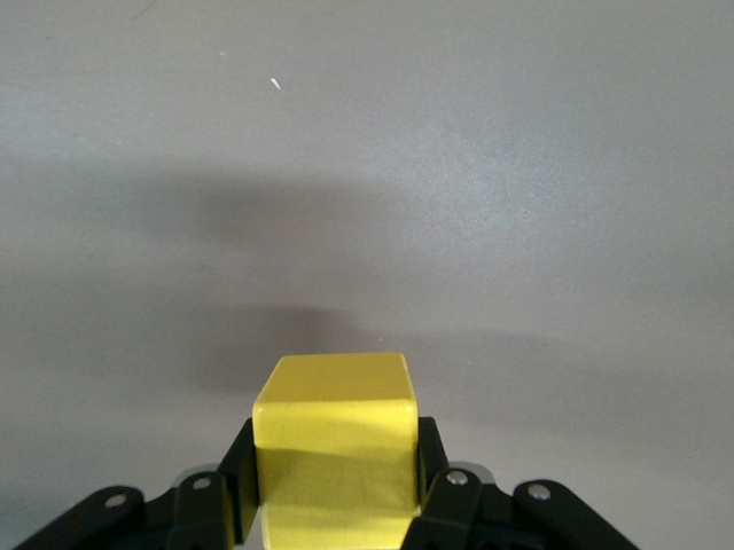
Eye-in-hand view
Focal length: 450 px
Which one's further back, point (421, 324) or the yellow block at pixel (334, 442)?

point (421, 324)

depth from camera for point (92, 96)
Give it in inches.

9.0 inches

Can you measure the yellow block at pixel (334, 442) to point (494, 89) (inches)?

7.5 inches

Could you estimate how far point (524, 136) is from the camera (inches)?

9.2 inches

